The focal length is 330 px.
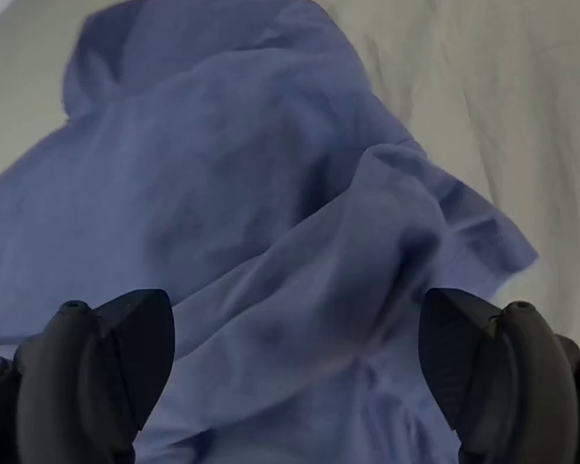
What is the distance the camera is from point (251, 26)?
0.21 m

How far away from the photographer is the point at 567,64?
133 mm

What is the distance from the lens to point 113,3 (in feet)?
0.95

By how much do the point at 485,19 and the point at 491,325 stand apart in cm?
18.5

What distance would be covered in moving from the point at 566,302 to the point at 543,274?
20 millimetres

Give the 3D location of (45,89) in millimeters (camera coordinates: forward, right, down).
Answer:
(299, -294, -150)

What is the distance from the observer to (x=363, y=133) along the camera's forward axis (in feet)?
0.56

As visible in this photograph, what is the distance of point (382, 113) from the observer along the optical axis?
166 mm

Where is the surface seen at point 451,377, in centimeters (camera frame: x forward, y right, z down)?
(9.3, 4.9, 4.8)

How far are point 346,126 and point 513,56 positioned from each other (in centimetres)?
11.2

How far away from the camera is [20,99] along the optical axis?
1.061ft

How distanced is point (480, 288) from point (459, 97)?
0.330 feet

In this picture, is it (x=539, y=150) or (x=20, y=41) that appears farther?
(x=20, y=41)

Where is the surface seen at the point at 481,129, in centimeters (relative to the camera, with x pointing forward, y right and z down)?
(14.9, 10.0, -4.9)

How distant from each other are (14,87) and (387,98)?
0.51m

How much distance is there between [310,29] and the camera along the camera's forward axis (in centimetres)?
19.1

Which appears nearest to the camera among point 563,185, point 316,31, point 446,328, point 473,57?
point 446,328

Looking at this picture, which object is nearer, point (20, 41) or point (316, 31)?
point (316, 31)

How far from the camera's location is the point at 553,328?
0.12 m

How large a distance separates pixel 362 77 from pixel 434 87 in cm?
4.2

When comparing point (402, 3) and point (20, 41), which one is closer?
point (402, 3)

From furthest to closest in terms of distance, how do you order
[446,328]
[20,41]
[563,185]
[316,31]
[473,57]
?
[20,41]
[316,31]
[473,57]
[563,185]
[446,328]

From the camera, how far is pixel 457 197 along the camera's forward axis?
0.491ft
